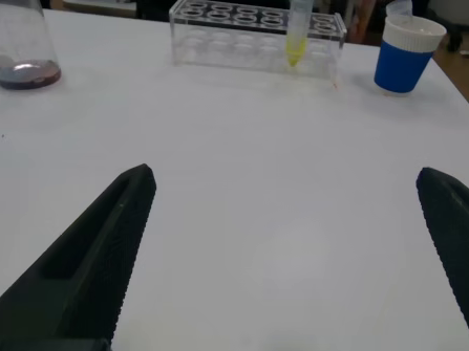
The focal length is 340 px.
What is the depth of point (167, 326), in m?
0.222
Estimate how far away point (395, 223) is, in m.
0.309
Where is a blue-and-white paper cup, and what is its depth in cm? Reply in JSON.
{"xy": [413, 35], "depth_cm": 42.1}
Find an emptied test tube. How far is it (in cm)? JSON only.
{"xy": [301, 21], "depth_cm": 45.0}
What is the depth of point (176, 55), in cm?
49.8
